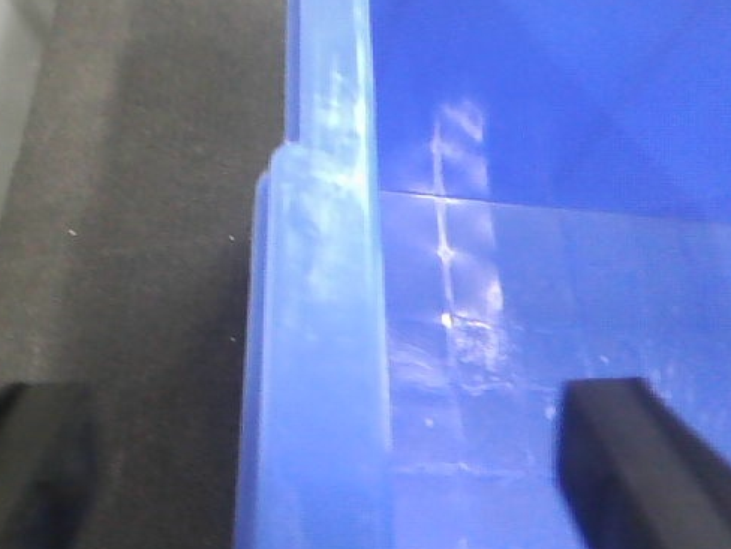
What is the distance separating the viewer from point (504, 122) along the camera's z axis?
0.987 feet

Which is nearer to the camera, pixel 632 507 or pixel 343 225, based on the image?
pixel 632 507

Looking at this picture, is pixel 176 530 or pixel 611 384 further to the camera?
pixel 176 530

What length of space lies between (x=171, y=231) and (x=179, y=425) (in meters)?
0.087

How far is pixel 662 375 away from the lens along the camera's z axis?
0.338 m

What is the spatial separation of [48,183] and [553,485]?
0.252m

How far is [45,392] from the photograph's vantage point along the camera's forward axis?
0.101 m

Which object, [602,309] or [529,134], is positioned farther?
[602,309]

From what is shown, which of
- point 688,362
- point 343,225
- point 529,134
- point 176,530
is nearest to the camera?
point 343,225

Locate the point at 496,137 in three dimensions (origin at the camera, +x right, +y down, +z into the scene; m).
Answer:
(0.055, -0.057, 0.310)

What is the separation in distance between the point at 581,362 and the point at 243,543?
9.72 inches

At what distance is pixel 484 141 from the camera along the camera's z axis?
1.023ft

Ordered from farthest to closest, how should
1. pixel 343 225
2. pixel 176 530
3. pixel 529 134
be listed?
1. pixel 529 134
2. pixel 176 530
3. pixel 343 225

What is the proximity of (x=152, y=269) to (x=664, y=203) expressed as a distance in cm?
24.1

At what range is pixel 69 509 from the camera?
3.85 inches

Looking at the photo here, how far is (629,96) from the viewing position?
11.43 inches

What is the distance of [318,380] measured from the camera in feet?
0.439

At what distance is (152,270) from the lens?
12.58 inches

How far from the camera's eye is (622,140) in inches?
12.43

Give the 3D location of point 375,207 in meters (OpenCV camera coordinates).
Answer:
(0.002, -0.014, 0.152)

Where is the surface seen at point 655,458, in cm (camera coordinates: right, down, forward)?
(3.4, 2.1, 9.1)

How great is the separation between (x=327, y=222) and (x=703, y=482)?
82mm
